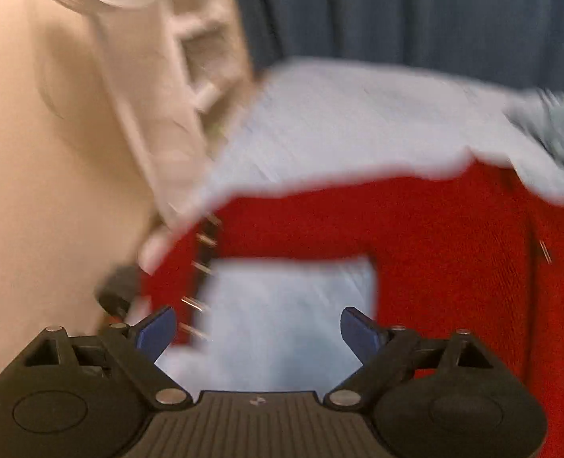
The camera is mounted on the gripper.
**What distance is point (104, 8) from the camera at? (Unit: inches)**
13.2 in

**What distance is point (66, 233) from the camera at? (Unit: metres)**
0.625 m

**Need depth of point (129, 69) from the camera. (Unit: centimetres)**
65.7 cm

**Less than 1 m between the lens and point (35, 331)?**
yes

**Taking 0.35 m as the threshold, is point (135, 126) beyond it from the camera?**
yes

